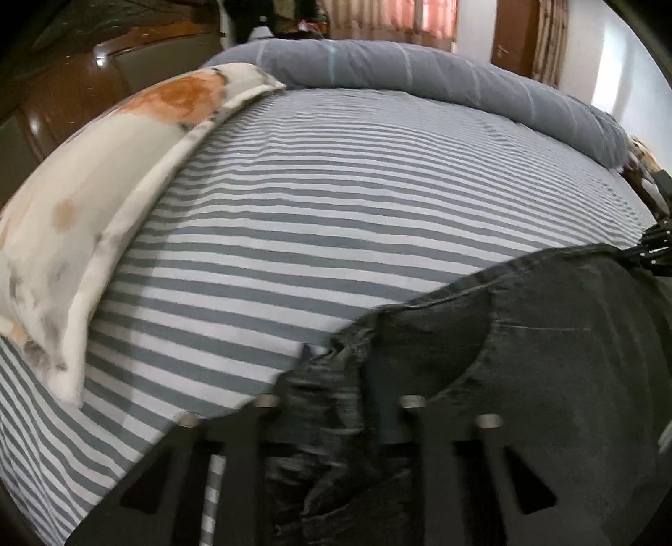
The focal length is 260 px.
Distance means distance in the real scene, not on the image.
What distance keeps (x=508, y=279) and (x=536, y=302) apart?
0.090ft

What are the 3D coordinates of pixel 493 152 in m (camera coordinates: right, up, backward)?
(0.232, 0.195, -0.291)

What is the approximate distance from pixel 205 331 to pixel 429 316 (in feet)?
0.41

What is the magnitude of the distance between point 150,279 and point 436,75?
694 millimetres

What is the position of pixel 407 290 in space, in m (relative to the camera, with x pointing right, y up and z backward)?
(0.042, -0.003, -0.147)

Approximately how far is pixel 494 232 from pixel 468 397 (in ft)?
0.46

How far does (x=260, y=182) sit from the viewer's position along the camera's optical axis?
21.2cm

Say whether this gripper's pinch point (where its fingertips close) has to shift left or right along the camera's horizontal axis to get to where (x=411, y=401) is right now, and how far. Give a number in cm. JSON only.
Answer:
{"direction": "right", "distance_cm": 2.7}

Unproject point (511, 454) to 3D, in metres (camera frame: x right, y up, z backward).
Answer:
(0.051, -0.049, -0.049)

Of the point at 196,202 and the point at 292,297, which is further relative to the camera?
the point at 196,202

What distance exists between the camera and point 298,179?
0.21 metres

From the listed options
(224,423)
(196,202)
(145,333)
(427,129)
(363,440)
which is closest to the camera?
(224,423)

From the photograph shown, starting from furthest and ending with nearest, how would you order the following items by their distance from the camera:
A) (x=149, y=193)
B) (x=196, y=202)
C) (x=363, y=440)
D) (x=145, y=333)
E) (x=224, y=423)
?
(x=196, y=202) > (x=149, y=193) > (x=145, y=333) > (x=363, y=440) > (x=224, y=423)

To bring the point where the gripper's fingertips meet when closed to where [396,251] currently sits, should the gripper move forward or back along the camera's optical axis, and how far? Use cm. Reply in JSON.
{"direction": "forward", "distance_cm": 3.4}

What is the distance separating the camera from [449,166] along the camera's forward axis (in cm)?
24.4

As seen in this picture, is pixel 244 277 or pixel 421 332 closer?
pixel 421 332

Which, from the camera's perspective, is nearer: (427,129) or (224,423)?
(224,423)

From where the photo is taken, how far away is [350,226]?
0.18 metres

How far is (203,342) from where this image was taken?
4.90 inches

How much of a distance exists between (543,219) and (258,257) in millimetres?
277

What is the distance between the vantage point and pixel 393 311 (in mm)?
136

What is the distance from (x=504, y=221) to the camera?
19.1 centimetres

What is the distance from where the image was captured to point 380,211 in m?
0.19

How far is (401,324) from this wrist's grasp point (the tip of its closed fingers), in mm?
37

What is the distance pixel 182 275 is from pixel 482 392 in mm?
193

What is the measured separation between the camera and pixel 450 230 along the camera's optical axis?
0.587 feet

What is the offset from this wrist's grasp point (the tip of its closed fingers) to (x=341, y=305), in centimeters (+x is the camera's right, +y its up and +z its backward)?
(0.3, 2.3, -1.0)
